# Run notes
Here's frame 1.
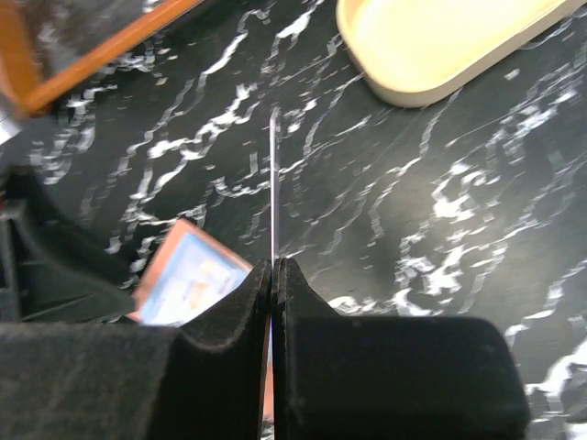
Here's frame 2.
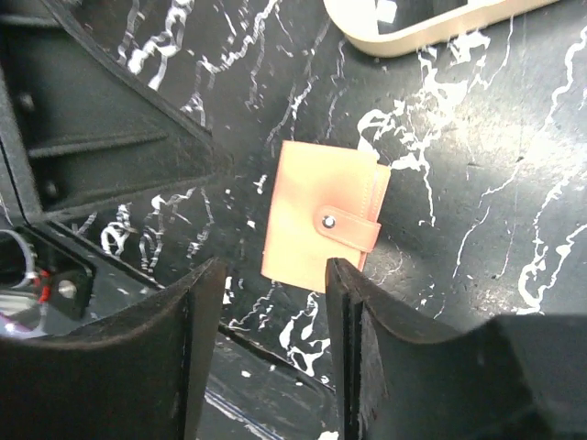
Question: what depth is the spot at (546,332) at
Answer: 4.2 centimeters.

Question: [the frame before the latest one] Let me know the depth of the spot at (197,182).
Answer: 32.2 centimeters.

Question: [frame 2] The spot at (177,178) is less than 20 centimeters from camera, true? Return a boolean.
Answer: True

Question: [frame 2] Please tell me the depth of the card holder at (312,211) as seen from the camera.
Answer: 26.2 centimeters.

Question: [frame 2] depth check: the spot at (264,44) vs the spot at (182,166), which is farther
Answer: The spot at (264,44).

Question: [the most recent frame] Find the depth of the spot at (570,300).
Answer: 22.9 centimeters.

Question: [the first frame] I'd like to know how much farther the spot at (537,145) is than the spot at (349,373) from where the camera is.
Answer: 21.4 centimeters.

